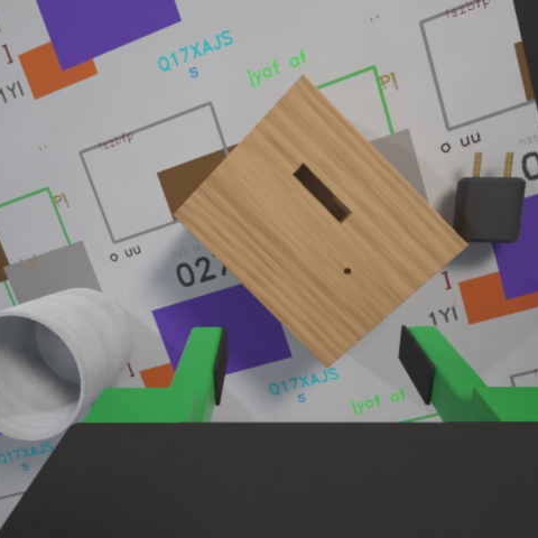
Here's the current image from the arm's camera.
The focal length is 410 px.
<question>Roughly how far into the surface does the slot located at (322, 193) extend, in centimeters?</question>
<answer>1.7 cm</answer>
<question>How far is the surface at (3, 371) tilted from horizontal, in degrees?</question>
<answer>89°</answer>
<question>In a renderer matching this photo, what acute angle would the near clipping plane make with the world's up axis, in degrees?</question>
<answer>78°</answer>
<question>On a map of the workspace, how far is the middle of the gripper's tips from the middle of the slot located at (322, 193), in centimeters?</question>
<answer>4.6 cm</answer>
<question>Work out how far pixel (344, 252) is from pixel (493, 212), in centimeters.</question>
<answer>10.0 cm</answer>
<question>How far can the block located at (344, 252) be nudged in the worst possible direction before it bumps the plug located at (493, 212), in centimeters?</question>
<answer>0.5 cm</answer>
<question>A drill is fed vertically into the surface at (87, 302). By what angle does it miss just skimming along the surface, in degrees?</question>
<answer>2°</answer>
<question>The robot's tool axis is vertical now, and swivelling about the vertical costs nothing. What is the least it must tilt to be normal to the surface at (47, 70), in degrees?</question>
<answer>0°</answer>
